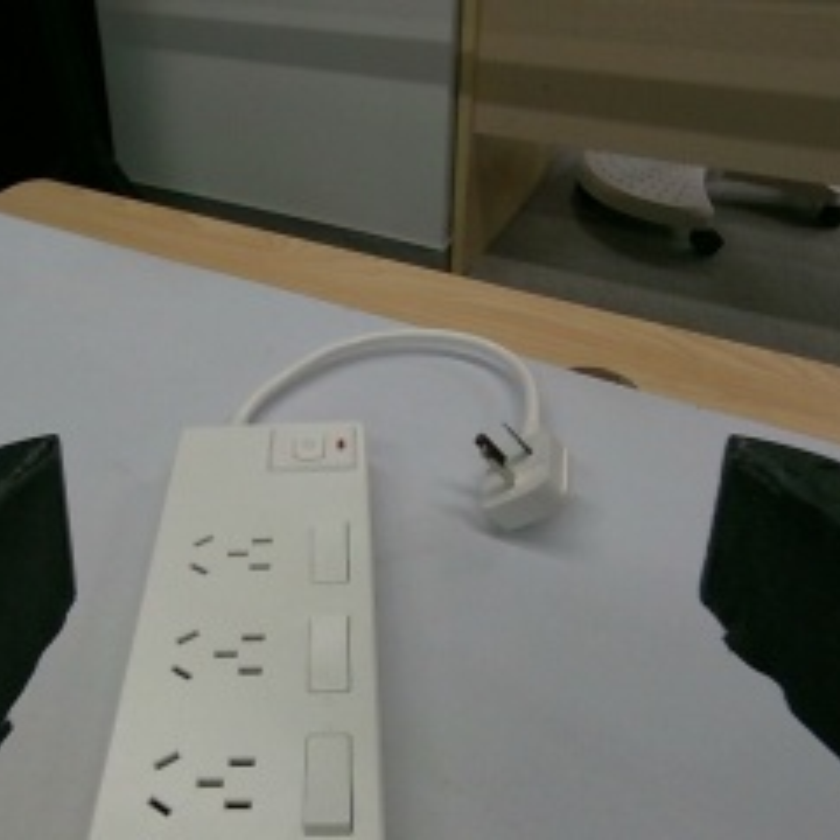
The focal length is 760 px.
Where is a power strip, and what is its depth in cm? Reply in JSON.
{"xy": [243, 754], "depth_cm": 23.2}
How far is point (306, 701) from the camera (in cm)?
24.4
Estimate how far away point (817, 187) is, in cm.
172.0
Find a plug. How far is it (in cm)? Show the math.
Position in the image: (526, 474)
Edges: (520, 434), (526, 522)
Span in the image = √((526 - 520)² + (522 - 434)²) = 88 px
Real span ≈ 3.6 cm
Distance = focal length × real span / span in the image = 760 × 3.6 / 88 = 31.1 cm
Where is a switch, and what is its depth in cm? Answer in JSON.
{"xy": [330, 764], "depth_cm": 22.7}
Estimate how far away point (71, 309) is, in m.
0.487
